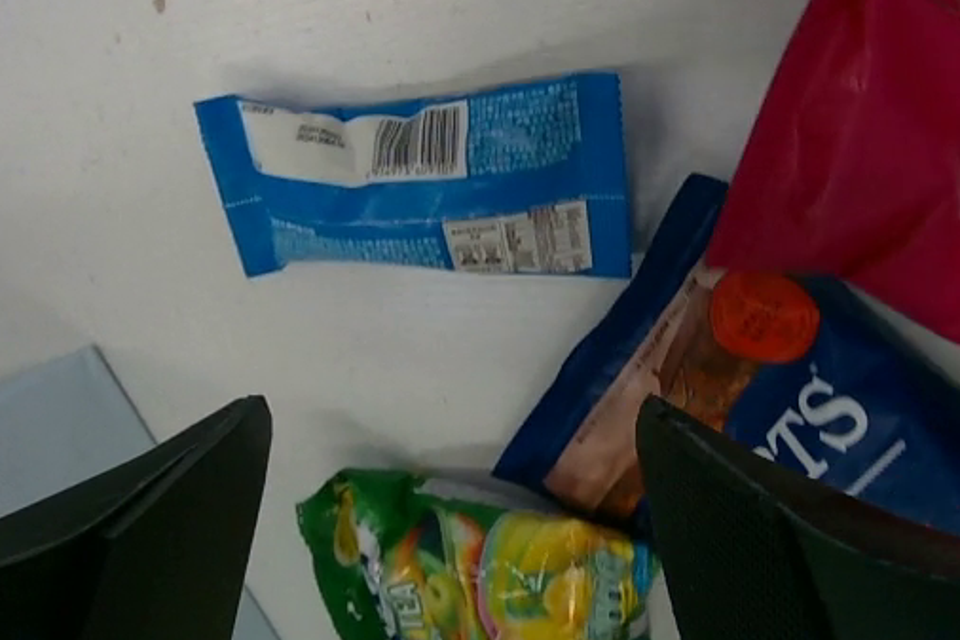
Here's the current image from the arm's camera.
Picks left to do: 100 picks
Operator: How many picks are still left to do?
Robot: There are 100 picks left to do.
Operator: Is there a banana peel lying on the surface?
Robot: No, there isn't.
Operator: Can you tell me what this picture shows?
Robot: Several colourful packages, including blue, green and dark pink ones, lie on a whitish surface, with two dark gripper fingers reaching in from the bottom.
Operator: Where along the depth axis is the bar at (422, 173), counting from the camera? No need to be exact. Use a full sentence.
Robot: Along the camera's viewing axis, the bar at (422, 173) is 0.22 meters out.
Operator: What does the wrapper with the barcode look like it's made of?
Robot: It looks like thin, flexible plastic film.
